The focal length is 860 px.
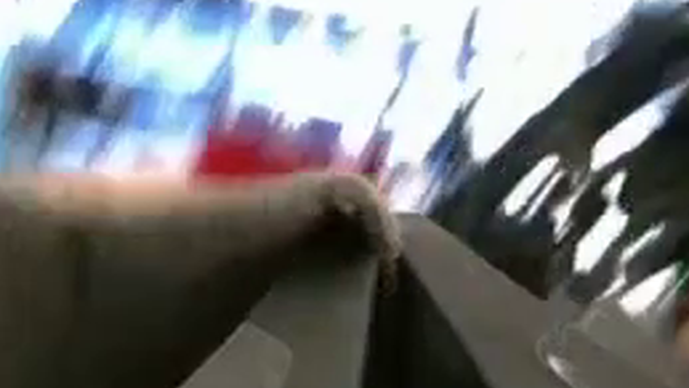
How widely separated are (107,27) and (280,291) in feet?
11.35

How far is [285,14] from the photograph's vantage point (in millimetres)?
3348

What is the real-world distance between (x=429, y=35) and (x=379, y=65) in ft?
0.75

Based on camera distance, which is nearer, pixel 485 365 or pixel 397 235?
pixel 485 365

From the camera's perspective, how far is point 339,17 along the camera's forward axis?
3348 mm

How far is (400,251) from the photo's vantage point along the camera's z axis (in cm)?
9.4

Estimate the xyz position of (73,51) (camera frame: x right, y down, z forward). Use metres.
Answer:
(-1.082, -0.565, 3.337)

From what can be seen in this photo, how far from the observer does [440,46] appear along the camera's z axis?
334.9cm

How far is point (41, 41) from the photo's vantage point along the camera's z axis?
331.8 centimetres

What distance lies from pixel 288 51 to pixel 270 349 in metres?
3.35

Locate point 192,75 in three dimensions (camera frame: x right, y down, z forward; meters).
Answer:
(-0.606, -0.472, 3.374)

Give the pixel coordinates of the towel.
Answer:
[333,221]

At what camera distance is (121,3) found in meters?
3.34

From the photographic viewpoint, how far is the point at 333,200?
0.10 m

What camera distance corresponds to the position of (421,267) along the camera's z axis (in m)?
0.09
